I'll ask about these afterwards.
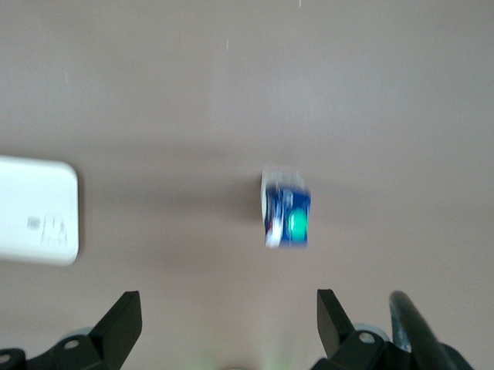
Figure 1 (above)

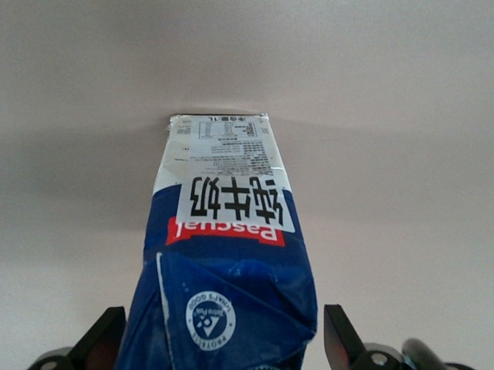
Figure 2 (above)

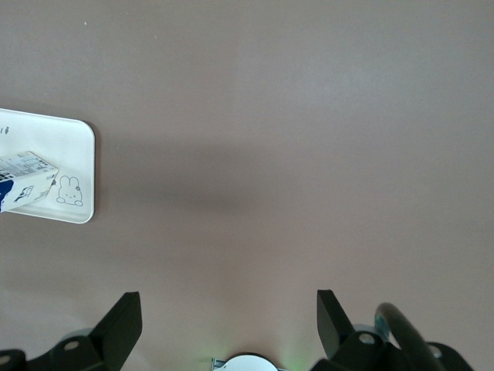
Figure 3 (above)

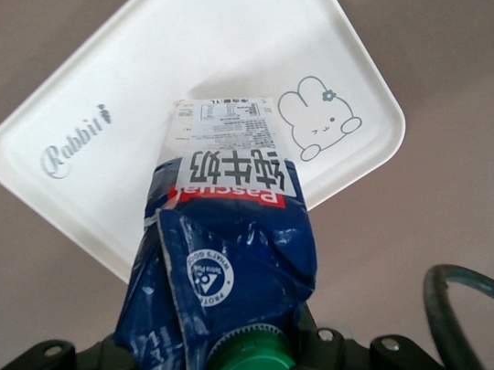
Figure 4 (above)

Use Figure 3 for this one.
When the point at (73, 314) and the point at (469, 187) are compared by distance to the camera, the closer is the point at (469, 187).
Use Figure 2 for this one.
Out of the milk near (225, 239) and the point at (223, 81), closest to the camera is the milk near (225, 239).
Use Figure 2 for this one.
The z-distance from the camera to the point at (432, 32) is 237 millimeters.
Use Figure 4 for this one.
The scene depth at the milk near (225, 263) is 120 millimeters.
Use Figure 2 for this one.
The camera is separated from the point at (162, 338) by 104 millimeters.
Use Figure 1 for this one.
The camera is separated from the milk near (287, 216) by 443 millimeters.
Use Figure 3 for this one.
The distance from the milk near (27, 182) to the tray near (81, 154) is 105 millimeters.
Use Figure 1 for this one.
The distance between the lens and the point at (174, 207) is 644 millimeters.
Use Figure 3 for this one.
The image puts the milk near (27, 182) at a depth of 545 millimeters.
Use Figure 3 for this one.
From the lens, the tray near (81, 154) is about 604 millimeters away.
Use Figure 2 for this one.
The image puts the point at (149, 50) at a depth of 229 millimeters.
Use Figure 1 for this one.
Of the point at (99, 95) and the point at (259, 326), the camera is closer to the point at (99, 95).
